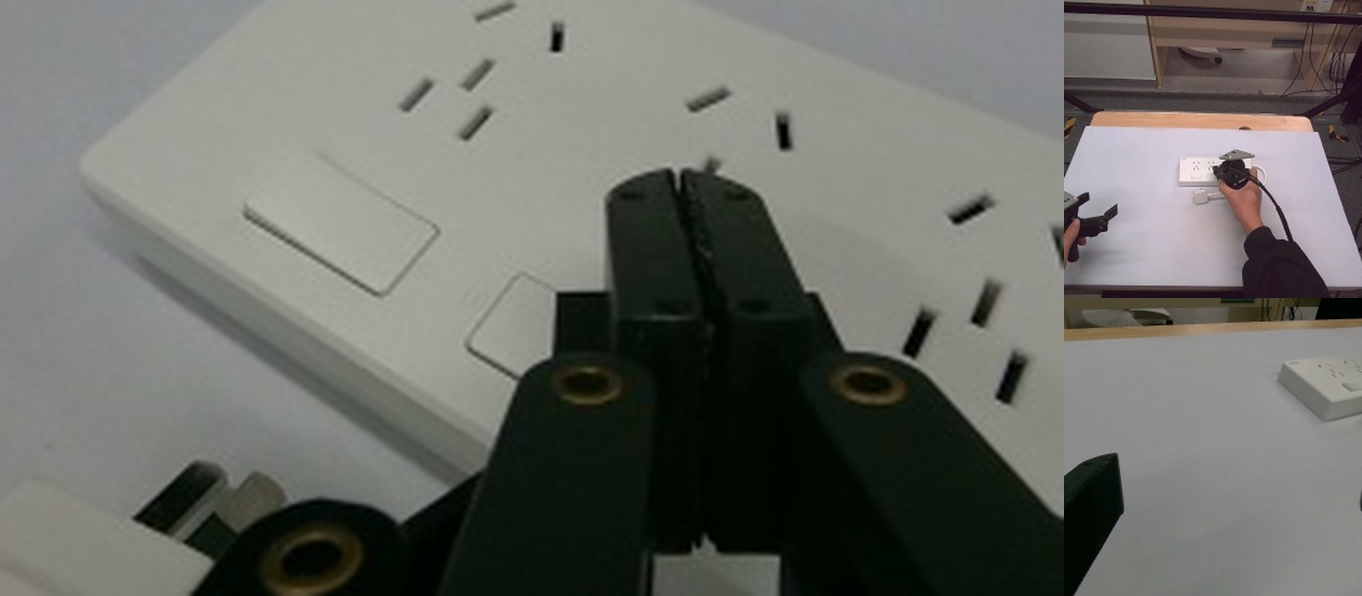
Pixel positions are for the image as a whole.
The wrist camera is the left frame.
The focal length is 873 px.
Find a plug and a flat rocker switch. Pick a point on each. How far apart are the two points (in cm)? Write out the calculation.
Plug: pixel (58, 582), depth ≈ 9.4 cm
Flat rocker switch: pixel (341, 226), depth ≈ 13.1 cm
Difference in the image plane ≈ 4.2 cm
Depth difference = 13.1 - 9.4 = 3.7 cm
Straight-line distance = sqrt(difference in the image plane^2 + depth difference^2) = sqrt(4.2^2 + 3.7^2) = 5.6 cm
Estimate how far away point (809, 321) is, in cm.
7.5
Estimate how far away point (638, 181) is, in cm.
10.4
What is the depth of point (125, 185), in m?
0.14
